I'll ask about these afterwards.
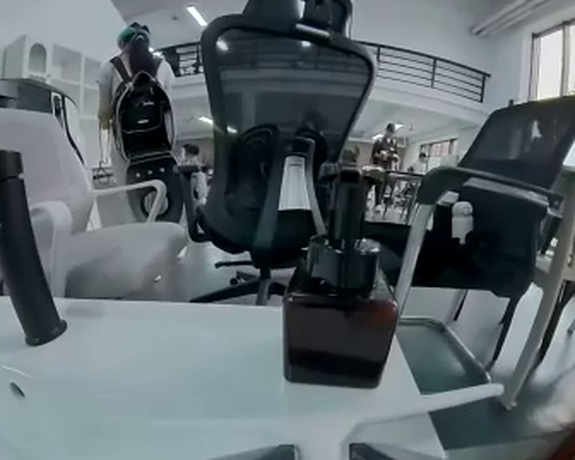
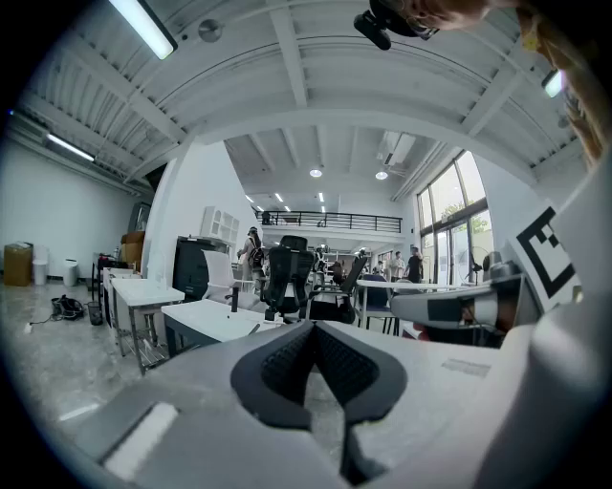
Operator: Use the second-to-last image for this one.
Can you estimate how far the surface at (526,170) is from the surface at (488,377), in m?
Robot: 0.667 m
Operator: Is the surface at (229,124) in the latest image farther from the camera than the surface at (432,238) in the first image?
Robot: Yes
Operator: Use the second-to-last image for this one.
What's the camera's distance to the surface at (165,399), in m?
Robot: 0.134 m
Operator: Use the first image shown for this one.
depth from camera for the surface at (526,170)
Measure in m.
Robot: 0.529 m
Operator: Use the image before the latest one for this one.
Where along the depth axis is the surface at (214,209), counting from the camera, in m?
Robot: 0.763 m
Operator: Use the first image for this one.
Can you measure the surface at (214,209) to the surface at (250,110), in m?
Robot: 0.289 m
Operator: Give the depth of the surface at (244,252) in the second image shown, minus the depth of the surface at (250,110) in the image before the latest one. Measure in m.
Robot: 2.064 m
